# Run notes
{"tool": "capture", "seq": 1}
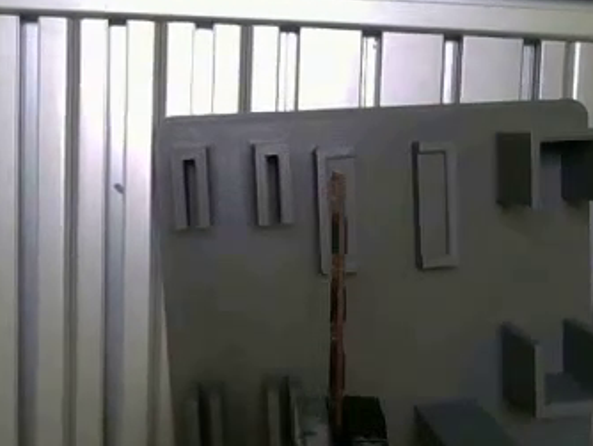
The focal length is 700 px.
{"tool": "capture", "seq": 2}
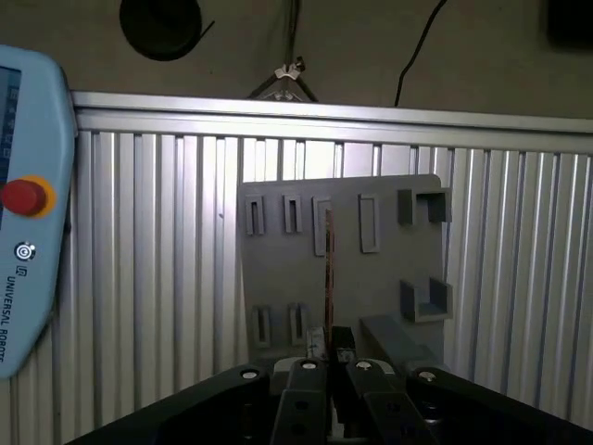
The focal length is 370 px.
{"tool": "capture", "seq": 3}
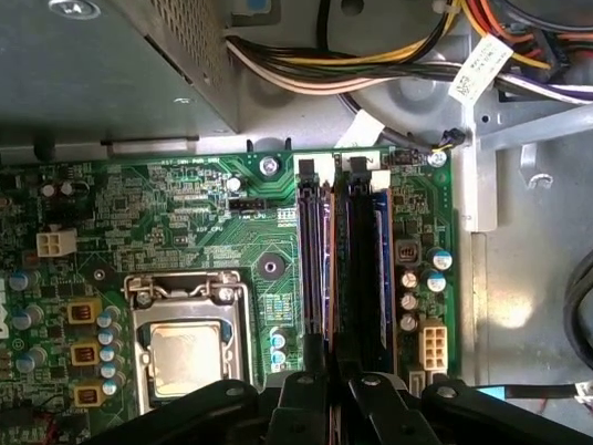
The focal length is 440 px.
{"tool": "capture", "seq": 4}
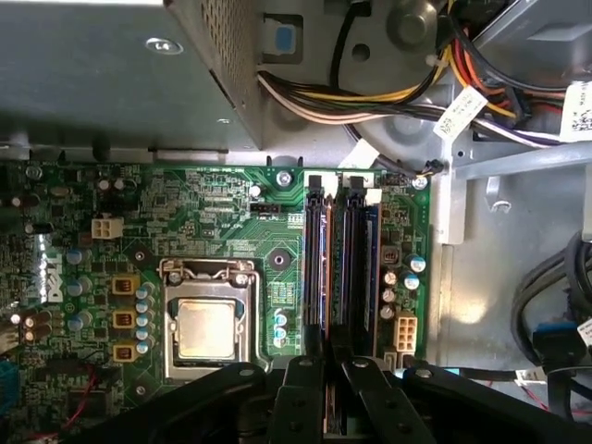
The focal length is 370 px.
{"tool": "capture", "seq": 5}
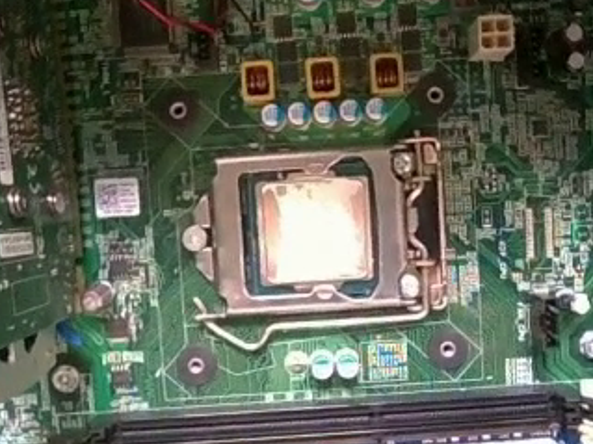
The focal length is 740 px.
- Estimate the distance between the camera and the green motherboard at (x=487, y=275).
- 217 millimetres
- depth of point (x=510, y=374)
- 217 millimetres
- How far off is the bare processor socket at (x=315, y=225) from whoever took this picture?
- 212 millimetres
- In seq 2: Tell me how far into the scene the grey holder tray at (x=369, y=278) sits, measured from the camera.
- 375 millimetres
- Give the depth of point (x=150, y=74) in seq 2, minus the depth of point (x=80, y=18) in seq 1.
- 795 millimetres
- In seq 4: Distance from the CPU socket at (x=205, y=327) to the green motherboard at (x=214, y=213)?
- 61 millimetres
